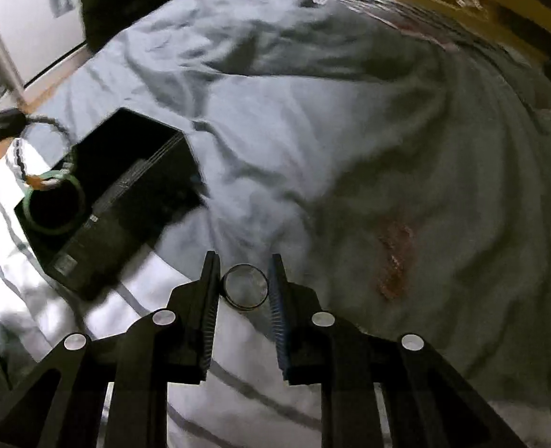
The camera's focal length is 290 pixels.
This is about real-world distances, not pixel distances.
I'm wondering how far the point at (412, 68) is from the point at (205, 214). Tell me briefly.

roughly 37cm

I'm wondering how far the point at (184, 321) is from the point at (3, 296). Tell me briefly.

roughly 30cm

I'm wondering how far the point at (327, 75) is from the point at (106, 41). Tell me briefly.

roughly 134cm

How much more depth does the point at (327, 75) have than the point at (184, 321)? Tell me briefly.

That's about 27cm.

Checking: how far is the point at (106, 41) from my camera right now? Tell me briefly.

Roughly 107cm.

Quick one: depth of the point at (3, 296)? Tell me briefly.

Depth: 21cm.

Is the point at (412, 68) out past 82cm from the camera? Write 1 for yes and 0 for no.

0

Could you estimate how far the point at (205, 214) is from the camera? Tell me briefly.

27cm.

